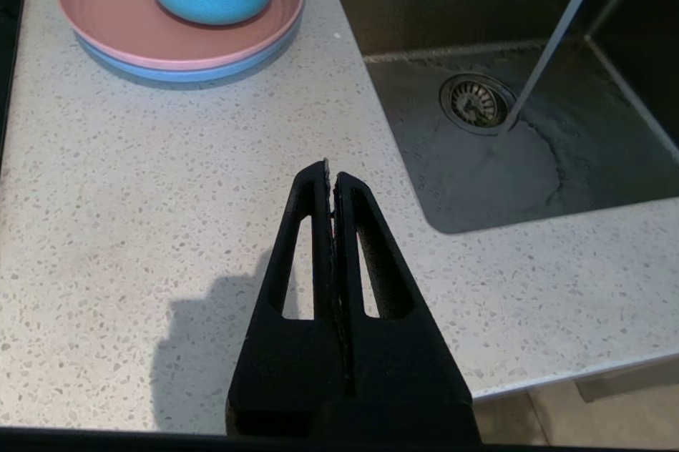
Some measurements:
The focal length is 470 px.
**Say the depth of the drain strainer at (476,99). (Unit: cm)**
The depth is 65.7 centimeters.

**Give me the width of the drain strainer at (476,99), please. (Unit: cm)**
I'd put it at 9.6 centimeters.

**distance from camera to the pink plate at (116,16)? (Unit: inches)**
14.1 inches from the camera.

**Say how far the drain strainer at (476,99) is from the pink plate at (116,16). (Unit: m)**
It's about 0.497 meters.

